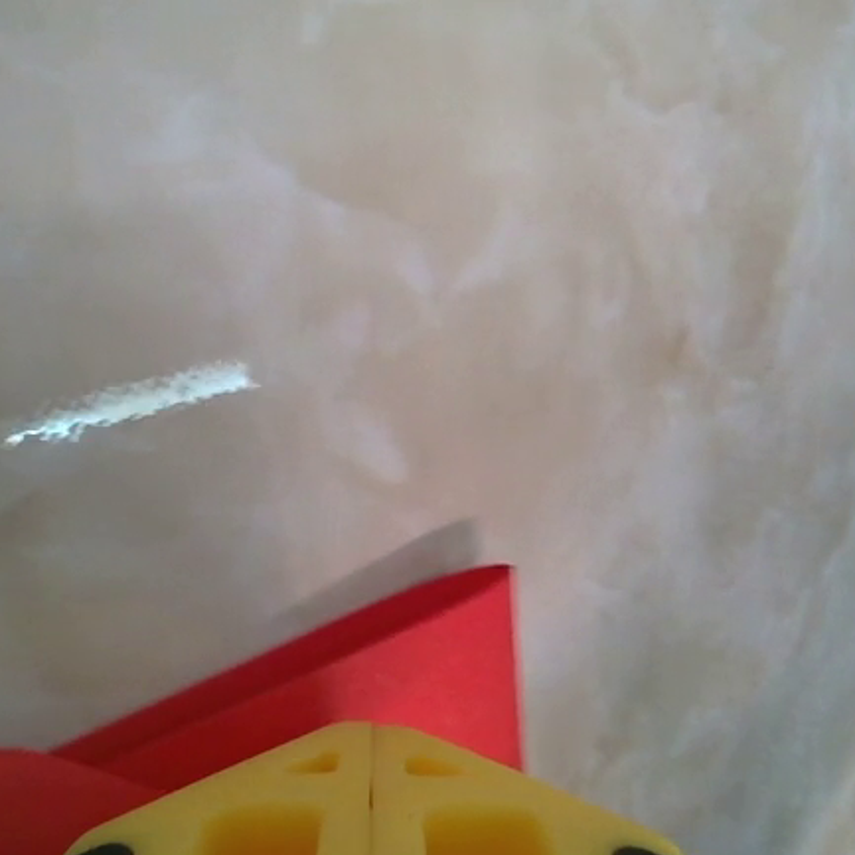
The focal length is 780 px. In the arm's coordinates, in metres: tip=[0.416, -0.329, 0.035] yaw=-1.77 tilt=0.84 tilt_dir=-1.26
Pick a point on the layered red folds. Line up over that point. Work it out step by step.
Layered red folds: at (399, 662)
Going straight down, the gripper lands at: (299, 730)
Gap right in the picture: about 0.013 m
Gap up in the picture: about 0.009 m
Picture right, in the arm's axes = (cos(yaw), sin(yaw)) = (cos(-1.77), sin(-1.77)) = (-0.198, -0.980)
Picture up, in the arm's axes = (-sin(yaw), cos(yaw)) = (0.980, -0.198)
Move = gap right * picture right + gap up * picture up = 0.013 * (-0.198, -0.980) + 0.009 * (0.980, -0.198) = (0.006, -0.015) m
Target = tip + move = (0.416, -0.329) + (0.006, -0.015) = (0.422, -0.344) m
Distance to move = sqrt(0.006^2 + (-0.015)^2) = 0.016 m
Already lined up (within 0.02 m)? 0.016 < 0.02, so yes
